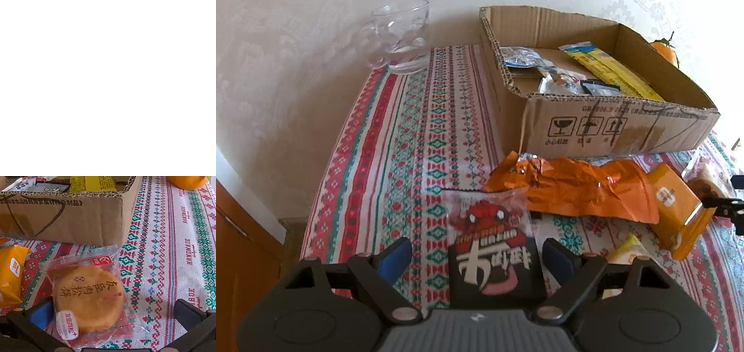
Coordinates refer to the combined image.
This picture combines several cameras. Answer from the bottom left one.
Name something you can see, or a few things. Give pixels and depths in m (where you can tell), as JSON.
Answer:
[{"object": "tablecloth", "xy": [183, 249], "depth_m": 0.189}, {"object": "cardboard box", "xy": [50, 213], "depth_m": 0.152}, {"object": "clear-wrapped round meat floss cake", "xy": [90, 297]}]

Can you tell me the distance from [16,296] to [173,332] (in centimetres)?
13.3

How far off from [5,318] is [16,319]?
0.40 inches

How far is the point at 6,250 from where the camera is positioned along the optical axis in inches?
6.24

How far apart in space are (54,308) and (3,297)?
0.173 feet

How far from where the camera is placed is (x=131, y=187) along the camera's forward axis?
5.50 inches

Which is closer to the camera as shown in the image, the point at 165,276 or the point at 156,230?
the point at 165,276

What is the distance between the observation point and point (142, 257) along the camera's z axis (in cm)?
18.4

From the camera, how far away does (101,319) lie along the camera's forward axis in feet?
0.36

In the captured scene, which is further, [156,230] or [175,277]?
[156,230]

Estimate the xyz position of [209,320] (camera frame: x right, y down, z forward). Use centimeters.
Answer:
(4.8, 2.7, 7.2)

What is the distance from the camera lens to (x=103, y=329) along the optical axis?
0.11 metres

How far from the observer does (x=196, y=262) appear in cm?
17.6

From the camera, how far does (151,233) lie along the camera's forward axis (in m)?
0.20

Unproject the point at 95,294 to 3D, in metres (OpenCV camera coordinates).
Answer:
(-0.009, 0.021, 0.123)

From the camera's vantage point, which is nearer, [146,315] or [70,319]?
[70,319]

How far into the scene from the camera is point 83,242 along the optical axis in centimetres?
18.1

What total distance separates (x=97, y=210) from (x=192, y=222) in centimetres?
14.7
